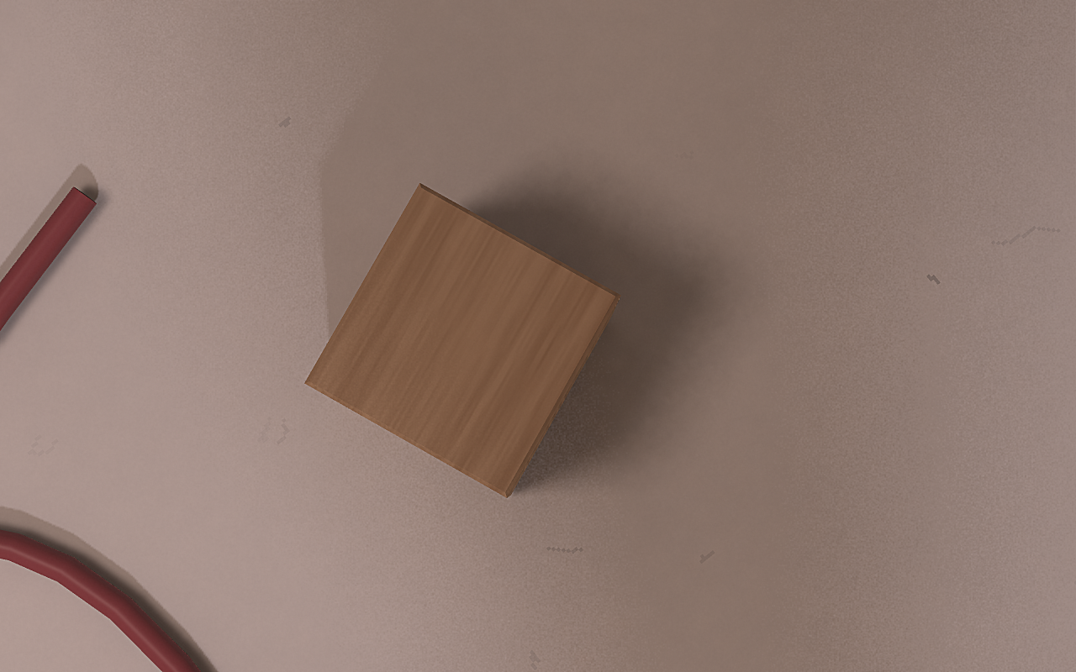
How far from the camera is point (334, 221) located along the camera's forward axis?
0.997 ft

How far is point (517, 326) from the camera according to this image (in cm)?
26.5

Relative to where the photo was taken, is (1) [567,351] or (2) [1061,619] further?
(2) [1061,619]

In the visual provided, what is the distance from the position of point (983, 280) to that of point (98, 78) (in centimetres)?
16.8

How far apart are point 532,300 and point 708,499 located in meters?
0.059

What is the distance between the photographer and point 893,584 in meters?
0.298

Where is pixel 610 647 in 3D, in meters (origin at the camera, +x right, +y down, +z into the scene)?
(0.013, 0.056, 0.297)

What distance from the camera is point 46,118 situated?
0.306 m

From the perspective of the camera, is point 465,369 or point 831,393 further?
point 831,393

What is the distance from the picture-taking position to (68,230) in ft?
0.983

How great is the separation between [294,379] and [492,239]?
5.7cm

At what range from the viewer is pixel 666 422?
30.1 centimetres

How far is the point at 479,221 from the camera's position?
10.47 inches

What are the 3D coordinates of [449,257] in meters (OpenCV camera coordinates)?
(-0.014, -0.013, 0.266)

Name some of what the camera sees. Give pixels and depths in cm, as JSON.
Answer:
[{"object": "cube", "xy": [463, 340], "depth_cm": 26.4}]

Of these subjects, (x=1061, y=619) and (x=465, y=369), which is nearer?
(x=465, y=369)

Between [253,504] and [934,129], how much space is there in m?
0.143

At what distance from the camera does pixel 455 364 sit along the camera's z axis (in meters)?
0.264
